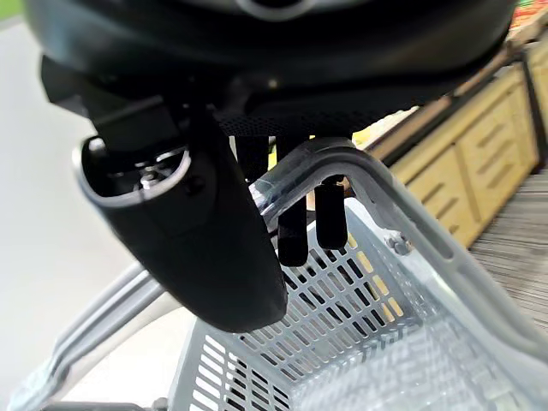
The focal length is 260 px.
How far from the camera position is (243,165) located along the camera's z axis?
119 mm

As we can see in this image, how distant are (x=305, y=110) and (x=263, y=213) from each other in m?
0.036

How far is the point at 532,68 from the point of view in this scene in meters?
1.100

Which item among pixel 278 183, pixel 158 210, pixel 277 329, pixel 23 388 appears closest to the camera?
pixel 158 210

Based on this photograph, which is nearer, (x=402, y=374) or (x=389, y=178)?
(x=389, y=178)

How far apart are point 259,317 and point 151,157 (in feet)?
0.160

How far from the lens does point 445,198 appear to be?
0.859 meters

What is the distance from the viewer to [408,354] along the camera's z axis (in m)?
0.309

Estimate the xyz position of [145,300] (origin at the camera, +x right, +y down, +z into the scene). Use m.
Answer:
(-0.049, 0.033, 0.099)

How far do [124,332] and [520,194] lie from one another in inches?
63.07

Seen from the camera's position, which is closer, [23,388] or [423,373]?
[23,388]

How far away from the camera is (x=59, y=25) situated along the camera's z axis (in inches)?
1.61

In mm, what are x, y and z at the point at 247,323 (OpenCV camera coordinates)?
(-7, 30, 71)

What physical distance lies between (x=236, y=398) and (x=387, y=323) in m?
0.207

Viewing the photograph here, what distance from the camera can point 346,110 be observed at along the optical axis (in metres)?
0.063

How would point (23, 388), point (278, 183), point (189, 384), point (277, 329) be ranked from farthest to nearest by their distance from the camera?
point (277, 329) → point (189, 384) → point (23, 388) → point (278, 183)

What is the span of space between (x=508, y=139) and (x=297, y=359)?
1244mm

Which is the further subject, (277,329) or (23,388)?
(277,329)

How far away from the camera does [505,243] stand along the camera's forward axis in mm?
1012

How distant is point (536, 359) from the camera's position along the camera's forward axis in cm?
8.3

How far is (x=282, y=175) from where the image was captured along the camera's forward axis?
86 millimetres

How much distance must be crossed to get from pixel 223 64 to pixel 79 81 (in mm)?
27

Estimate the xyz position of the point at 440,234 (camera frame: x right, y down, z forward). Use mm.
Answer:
(61, 7, 93)
